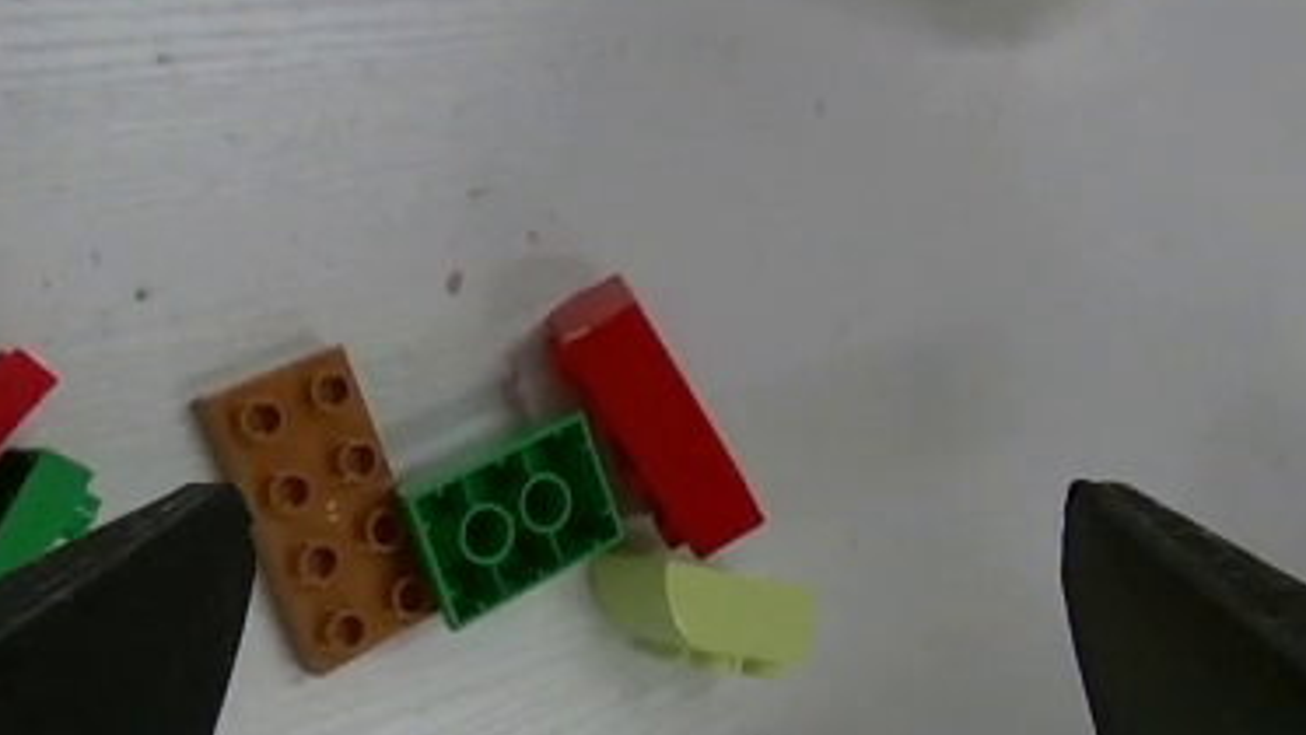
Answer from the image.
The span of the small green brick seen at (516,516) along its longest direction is 0.045 m.
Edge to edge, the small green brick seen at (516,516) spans 0.032 m.
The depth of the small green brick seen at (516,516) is 0.304 m.
